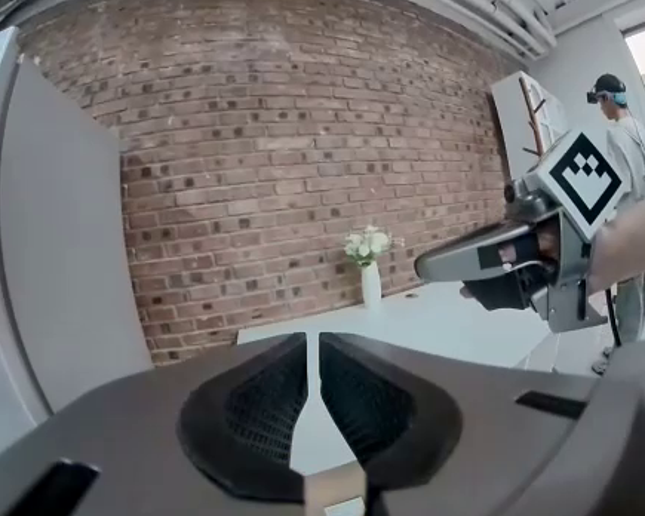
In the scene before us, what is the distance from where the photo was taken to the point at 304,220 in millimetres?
868

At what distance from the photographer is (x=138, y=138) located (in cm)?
61.5

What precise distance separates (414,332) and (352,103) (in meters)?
0.980

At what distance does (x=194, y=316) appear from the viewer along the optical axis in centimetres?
77.9

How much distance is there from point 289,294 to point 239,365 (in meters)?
0.824

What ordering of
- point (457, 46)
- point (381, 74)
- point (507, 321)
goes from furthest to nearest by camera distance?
point (457, 46), point (381, 74), point (507, 321)

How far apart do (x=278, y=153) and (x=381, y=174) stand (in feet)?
1.564

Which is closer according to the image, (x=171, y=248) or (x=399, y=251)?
(x=171, y=248)

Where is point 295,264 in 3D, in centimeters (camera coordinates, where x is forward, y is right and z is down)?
(88.0, -10.5, 2.8)

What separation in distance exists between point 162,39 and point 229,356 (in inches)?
49.28

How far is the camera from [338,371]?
96mm

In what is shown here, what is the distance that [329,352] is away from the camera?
0.102m

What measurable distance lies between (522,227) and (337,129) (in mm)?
898

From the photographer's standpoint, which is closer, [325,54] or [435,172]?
[325,54]

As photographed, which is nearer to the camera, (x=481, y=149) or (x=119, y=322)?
(x=119, y=322)

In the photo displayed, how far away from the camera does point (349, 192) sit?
0.915 m

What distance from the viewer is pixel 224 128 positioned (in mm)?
717

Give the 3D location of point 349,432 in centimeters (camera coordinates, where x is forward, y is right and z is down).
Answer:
(9.2, 1.3, 8.1)

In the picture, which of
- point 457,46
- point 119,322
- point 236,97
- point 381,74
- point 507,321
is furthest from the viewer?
point 457,46

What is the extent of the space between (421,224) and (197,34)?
1.388 m

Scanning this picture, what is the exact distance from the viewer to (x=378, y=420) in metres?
0.074

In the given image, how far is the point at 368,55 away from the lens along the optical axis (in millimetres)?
865

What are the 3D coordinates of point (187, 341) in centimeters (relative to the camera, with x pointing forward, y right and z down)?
(78.0, -51.8, 34.0)
